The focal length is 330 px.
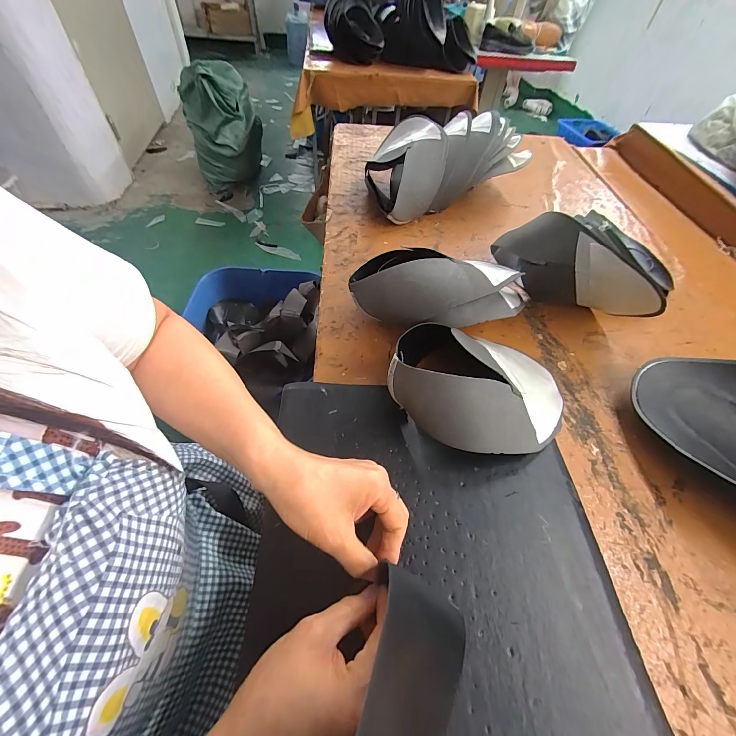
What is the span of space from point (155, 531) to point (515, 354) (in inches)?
17.08

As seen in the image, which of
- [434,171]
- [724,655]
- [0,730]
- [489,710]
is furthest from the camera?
[434,171]

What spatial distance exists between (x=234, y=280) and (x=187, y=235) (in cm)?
69.3

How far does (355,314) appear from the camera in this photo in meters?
0.496

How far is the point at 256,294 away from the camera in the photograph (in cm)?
134.7

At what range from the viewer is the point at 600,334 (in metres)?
0.506

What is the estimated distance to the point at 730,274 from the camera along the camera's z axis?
0.684 meters

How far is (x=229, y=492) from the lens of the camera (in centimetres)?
37.5

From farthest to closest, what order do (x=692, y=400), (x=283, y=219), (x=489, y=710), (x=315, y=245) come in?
(x=283, y=219)
(x=315, y=245)
(x=692, y=400)
(x=489, y=710)

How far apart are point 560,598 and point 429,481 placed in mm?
142

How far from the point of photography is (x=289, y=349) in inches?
43.48

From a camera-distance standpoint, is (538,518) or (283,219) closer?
(538,518)

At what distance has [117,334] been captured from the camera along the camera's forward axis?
270 millimetres

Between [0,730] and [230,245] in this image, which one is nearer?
[0,730]

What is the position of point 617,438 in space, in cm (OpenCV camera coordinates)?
(30.2, 8.6, 40.1)

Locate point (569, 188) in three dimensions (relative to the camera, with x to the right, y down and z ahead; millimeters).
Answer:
(484, -432, 796)

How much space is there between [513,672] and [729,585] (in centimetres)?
24.3

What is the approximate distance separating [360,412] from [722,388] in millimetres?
443

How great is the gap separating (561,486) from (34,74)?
2.322m

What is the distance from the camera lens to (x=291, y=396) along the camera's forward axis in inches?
15.10

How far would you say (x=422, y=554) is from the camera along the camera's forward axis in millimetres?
297

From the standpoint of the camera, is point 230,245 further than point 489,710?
Yes

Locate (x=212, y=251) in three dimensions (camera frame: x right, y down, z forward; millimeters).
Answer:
(-820, -614, 1741)
